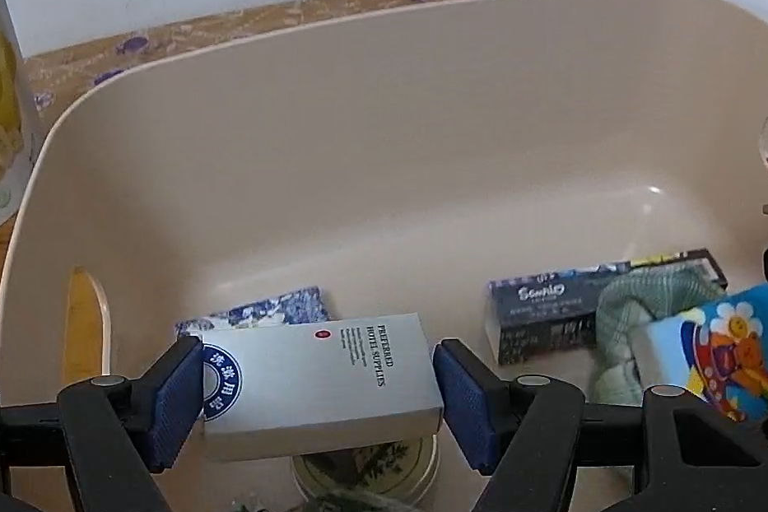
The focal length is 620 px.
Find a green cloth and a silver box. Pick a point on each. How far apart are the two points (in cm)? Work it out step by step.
Green cloth: pixel (629, 324), depth ≈ 20.1 cm
Silver box: pixel (324, 373), depth ≈ 14.0 cm
Offset across the image ≈ 11.1 cm
Depth offset = 20.1 - 14.0 = 6.1 cm
Total distance = sqrt(offset across the image^2 + depth offset^2) = sqrt(11.1^2 + 6.1^2) = 12.7 cm
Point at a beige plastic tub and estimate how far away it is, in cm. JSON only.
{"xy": [407, 52], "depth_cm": 23.1}
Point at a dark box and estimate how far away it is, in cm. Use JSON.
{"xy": [556, 315], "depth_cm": 22.6}
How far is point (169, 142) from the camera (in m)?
0.233
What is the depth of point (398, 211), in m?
0.281
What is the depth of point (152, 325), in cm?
24.1
